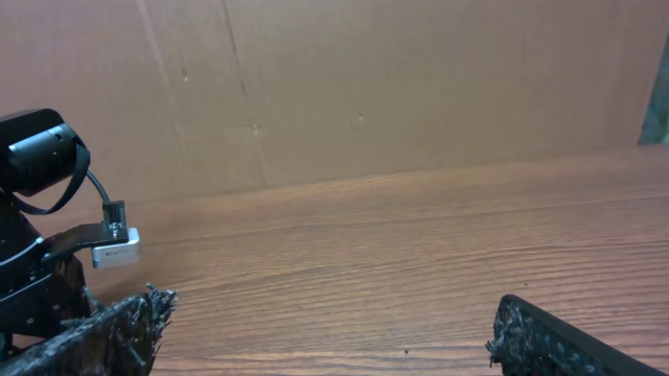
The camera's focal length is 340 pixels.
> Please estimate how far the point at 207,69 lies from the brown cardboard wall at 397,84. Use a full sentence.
Taking depth into account, the point at 207,69 and the brown cardboard wall at 397,84 are 0.324 metres apart.
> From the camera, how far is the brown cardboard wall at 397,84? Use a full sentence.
The camera is separated from the brown cardboard wall at 397,84 by 0.567 metres.
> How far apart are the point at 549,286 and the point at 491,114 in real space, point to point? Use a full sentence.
In the real scene, the point at 549,286 and the point at 491,114 are separated by 0.340 metres, point to point.
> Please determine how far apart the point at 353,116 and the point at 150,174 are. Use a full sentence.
As the crow flies, the point at 353,116 to the point at 150,174 is 0.416 metres.
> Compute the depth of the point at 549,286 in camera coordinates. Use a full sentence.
Looking through the camera, the point at 549,286 is about 0.329 metres away.
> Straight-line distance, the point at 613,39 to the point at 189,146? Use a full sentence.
The 3D distance between the point at 613,39 and the point at 189,146 comes to 0.728 metres.
